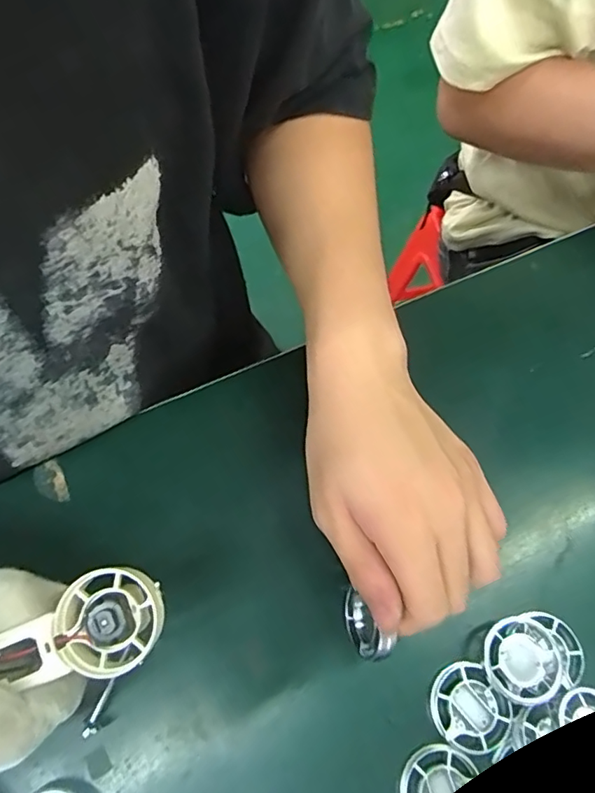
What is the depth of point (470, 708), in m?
0.26
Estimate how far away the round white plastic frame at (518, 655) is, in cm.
26.9
